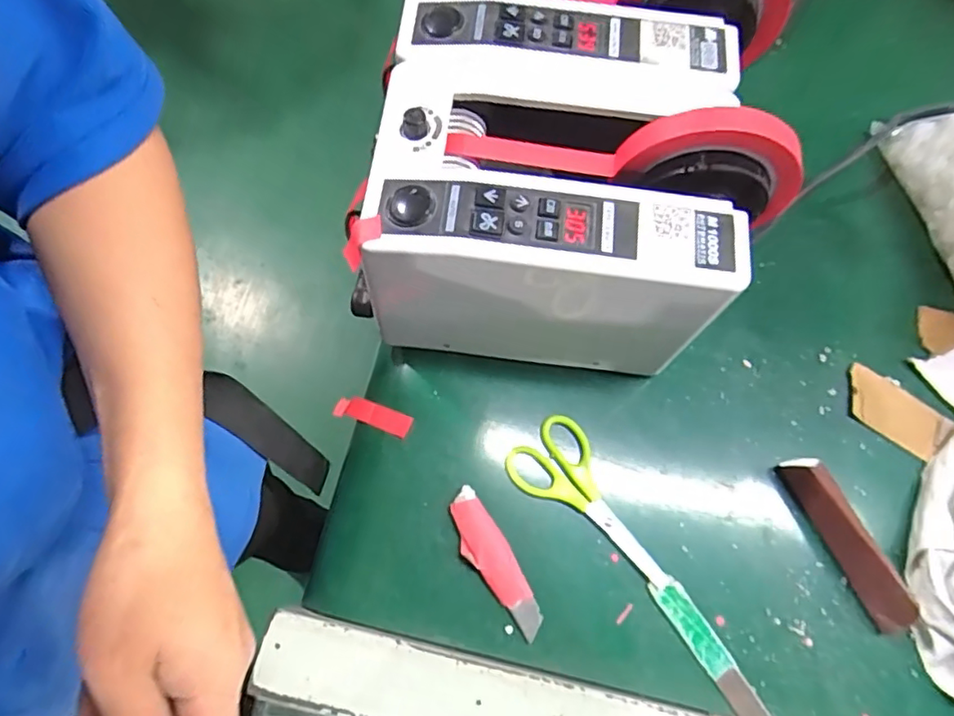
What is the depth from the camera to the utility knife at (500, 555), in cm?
38.1
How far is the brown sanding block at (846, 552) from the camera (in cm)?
38.5
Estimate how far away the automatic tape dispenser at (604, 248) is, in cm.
37.7
